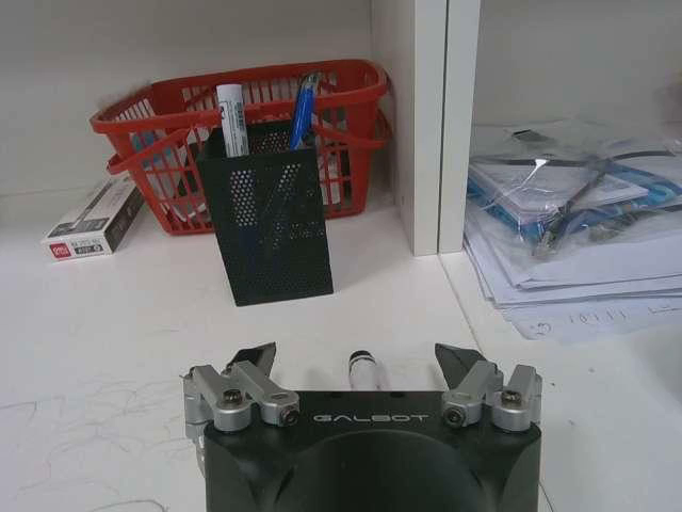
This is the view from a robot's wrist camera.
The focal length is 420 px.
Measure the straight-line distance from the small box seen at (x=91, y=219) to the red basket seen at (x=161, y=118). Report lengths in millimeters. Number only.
150
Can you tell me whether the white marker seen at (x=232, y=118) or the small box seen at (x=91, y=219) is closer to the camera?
white marker
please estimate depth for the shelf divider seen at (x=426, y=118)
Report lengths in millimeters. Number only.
273
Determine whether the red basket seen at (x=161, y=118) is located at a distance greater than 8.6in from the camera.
Yes
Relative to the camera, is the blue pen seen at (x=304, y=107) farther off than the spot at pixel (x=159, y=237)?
No
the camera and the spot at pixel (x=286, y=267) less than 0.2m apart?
No
